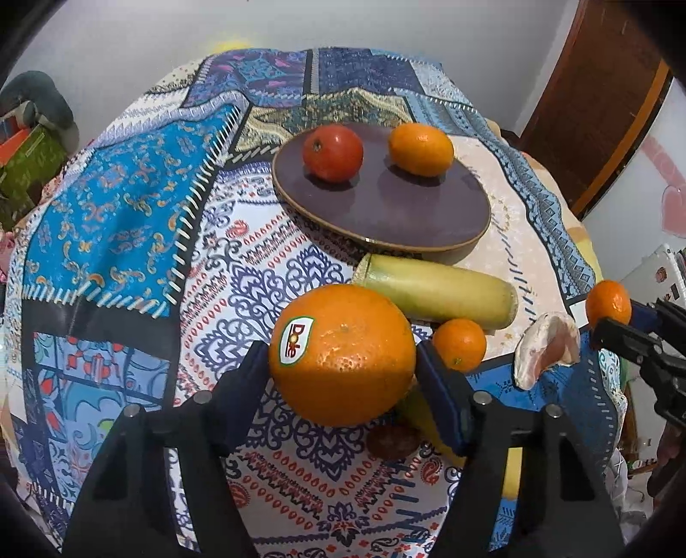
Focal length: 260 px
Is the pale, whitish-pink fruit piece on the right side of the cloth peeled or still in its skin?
Peeled
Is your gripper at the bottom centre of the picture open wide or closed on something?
It is closed on a large orange fruit.
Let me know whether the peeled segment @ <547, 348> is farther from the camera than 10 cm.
Yes.
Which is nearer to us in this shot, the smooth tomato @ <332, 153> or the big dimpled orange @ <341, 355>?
big dimpled orange
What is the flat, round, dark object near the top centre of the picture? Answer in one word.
Plate
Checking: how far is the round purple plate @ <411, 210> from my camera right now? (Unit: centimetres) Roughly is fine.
21
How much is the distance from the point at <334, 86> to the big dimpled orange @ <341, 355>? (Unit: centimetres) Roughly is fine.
43
